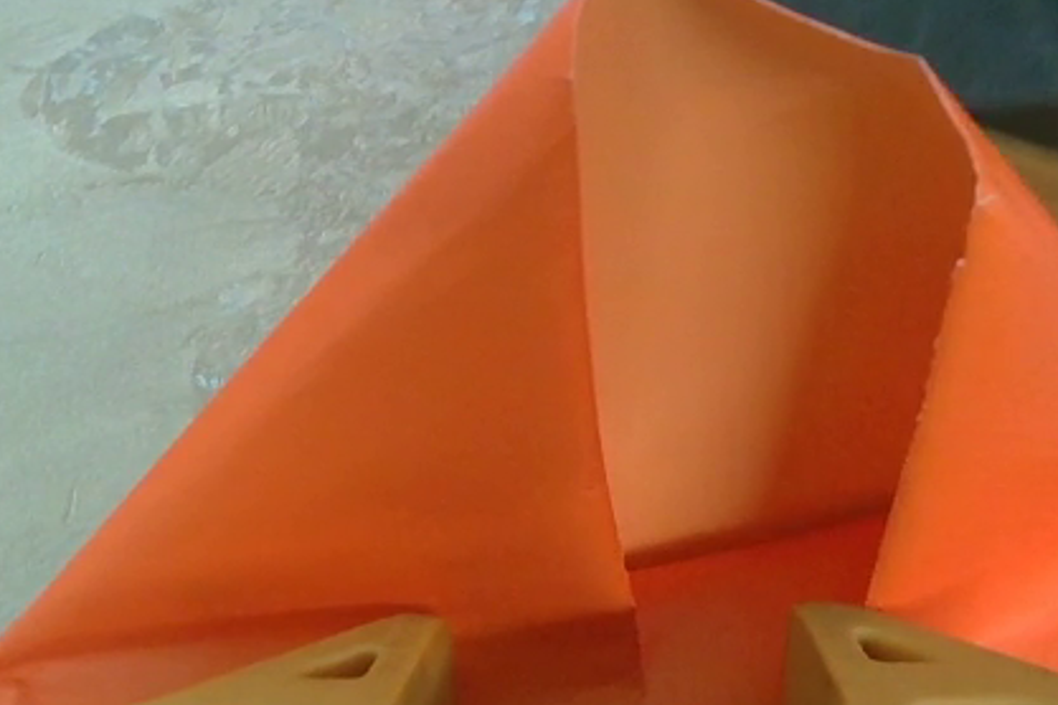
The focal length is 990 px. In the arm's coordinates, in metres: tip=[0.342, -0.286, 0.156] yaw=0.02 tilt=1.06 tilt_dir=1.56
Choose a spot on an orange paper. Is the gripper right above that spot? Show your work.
Orange paper: pixel (719, 341)
Spot straight below the gripper: (612, 650)
Offset right in the picture ~ 0.010 m
Offset up in the picture ~ 0.026 m
Picture right, in the arm's axes = (cos(yaw), sin(yaw)) = (cos(0.02), sin(0.02)) = (1.000, 0.020)
Picture up, in the arm's axes = (-sin(yaw), cos(yaw)) = (-0.020, 1.000)
Move = offset right * picture right + offset up * picture up = 0.010 * (1.000, 0.020) + 0.026 * (-0.020, 1.000) = (0.009, 0.026) m
New position = tip + move = (0.342, -0.286) + (0.009, 0.026) = (0.351, -0.260) m
Distance to move = sqrt(0.009**2 + 0.026**2) = 0.028 m
Lined up (within 0.02 m)? 0.028 >= 0.02, so no
